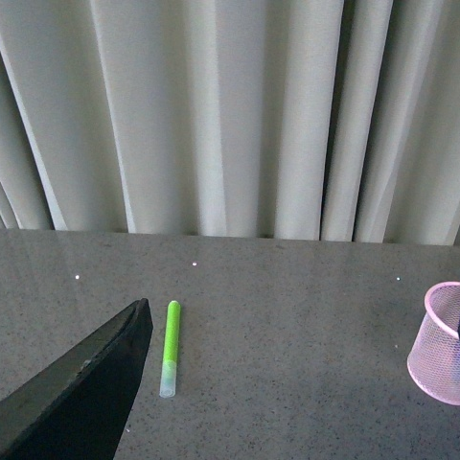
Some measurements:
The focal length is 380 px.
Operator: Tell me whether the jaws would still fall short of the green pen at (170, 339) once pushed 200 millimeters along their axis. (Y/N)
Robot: Y.
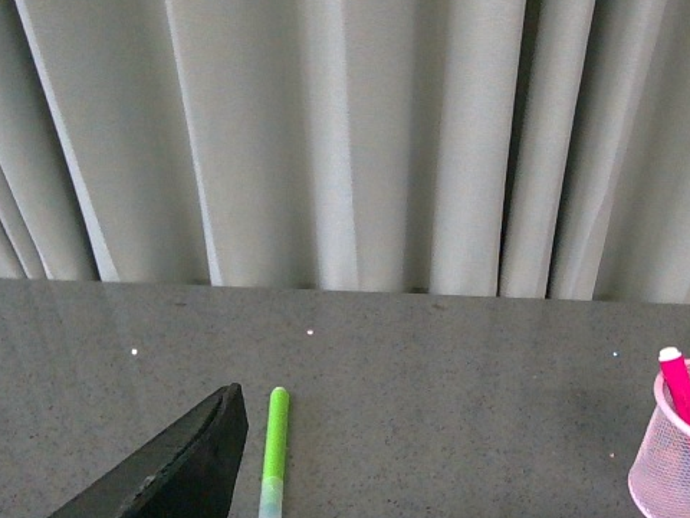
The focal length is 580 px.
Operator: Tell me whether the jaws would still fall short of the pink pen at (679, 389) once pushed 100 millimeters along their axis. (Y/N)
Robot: Y.
